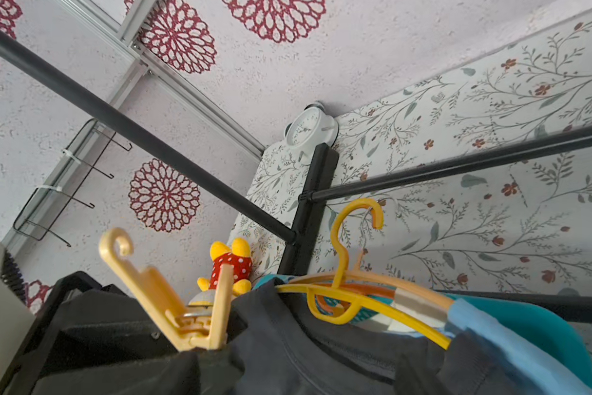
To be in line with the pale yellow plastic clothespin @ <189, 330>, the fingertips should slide 4.6 cm to the left.
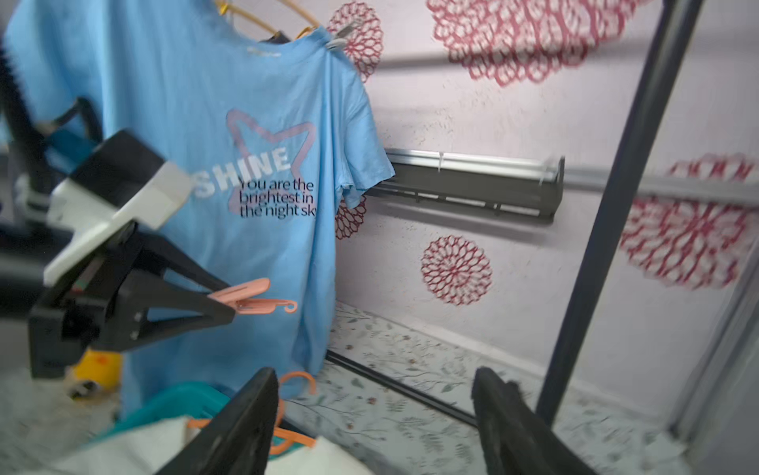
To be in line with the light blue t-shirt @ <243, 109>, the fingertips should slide 19.2 cm to the left.
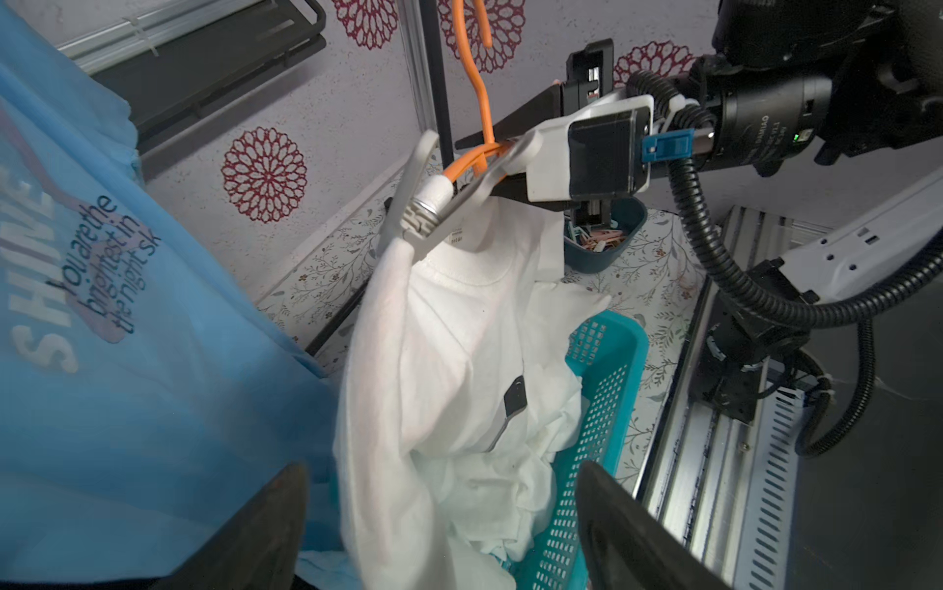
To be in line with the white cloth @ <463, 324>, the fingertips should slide 0.8 cm to the right.
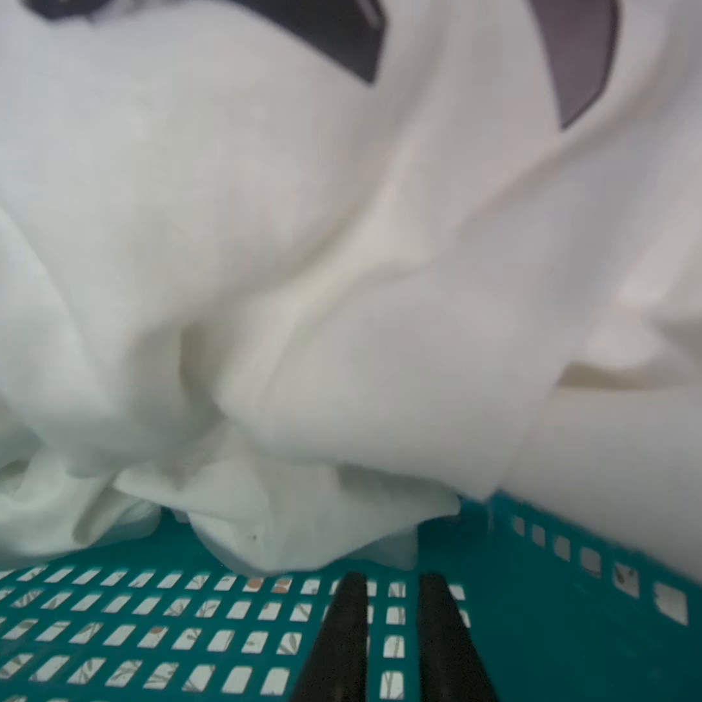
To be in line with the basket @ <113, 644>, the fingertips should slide 9.7 cm to the left.
